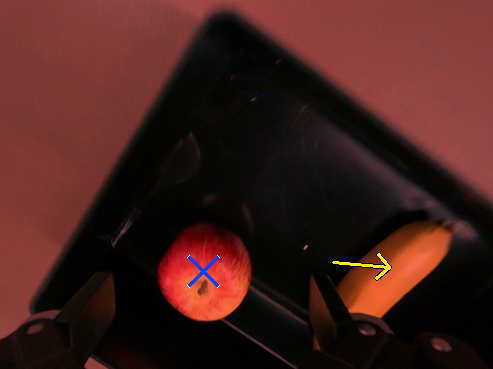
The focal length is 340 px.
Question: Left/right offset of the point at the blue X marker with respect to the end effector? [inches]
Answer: About 0.4 inches to the left, I think.

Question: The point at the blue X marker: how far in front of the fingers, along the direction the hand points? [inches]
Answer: Approximately 3.1 inches.

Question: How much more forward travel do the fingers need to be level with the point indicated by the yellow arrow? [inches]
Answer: That'd be 3.8 inches.

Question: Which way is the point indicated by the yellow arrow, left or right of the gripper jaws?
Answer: I'm going with right.

